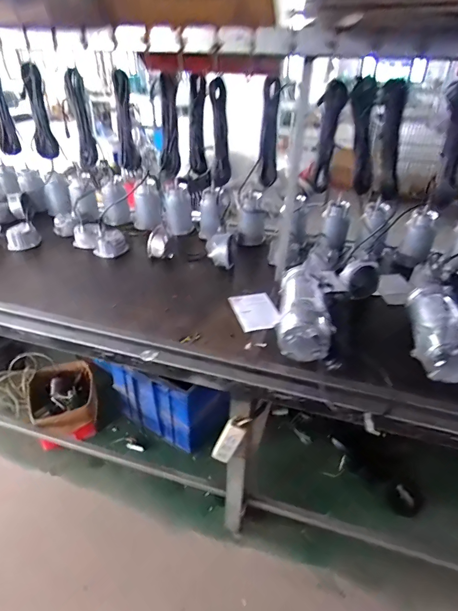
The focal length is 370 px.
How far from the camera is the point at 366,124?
1254 mm

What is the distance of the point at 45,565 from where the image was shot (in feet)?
3.978

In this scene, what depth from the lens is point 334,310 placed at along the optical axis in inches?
49.46

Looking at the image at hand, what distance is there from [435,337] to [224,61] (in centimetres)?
93.5

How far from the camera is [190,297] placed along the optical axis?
1628mm

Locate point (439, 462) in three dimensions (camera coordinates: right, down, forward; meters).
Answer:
(0.972, 0.724, 1.711)

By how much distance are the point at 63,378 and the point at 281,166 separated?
144.1cm

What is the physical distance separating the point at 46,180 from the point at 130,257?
664 millimetres

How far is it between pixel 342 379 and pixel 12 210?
6.133ft

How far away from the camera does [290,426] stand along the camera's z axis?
183.5 centimetres

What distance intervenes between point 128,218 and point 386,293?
1.339m

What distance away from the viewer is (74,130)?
1712 millimetres

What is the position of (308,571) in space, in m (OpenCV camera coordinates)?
(0.278, 0.926, 1.290)

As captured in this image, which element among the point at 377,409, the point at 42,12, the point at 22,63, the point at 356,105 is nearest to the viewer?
the point at 377,409

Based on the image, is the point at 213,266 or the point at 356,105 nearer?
the point at 356,105

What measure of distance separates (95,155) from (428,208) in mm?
1413

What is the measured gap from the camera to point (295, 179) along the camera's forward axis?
149.2cm

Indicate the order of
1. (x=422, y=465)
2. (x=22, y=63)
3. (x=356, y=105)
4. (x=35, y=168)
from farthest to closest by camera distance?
(x=35, y=168), (x=422, y=465), (x=22, y=63), (x=356, y=105)

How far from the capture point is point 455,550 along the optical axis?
1350 mm

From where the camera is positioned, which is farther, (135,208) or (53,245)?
(135,208)

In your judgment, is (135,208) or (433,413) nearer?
(433,413)

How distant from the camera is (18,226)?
165.4cm

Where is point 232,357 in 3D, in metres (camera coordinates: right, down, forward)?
(0.011, 0.151, 1.081)
